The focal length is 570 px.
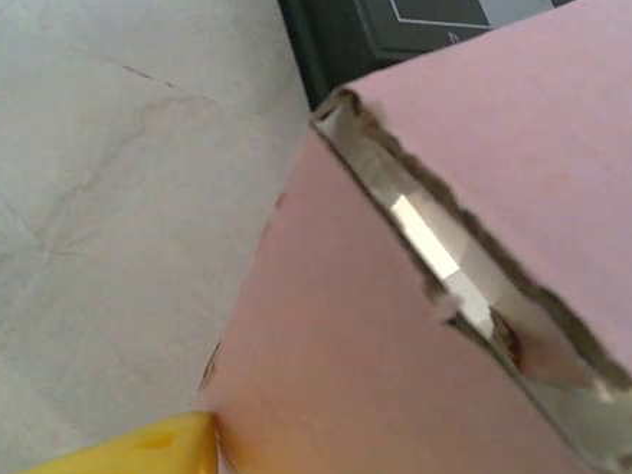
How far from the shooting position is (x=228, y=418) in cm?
8.8

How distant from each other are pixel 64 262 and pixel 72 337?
21 mm

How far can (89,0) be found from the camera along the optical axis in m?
0.19

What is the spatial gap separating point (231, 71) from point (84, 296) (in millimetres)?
96

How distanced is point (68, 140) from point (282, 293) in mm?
130

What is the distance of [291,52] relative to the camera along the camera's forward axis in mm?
215

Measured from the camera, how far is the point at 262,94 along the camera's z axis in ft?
0.66

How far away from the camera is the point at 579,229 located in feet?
0.15

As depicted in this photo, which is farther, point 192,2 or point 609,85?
point 192,2

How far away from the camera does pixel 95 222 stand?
0.16 m

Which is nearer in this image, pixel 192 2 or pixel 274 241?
pixel 274 241

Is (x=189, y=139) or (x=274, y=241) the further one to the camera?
(x=189, y=139)

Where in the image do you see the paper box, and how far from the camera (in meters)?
(422, 386), 0.051 meters

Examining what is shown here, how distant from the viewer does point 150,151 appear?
176 millimetres

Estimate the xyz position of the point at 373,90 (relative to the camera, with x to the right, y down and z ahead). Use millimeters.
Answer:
(5, -13, 50)

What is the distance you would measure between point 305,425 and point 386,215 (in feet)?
0.11

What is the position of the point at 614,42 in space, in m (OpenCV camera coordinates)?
(0.033, -0.021, 0.063)

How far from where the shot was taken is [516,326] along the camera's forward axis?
1.66 inches
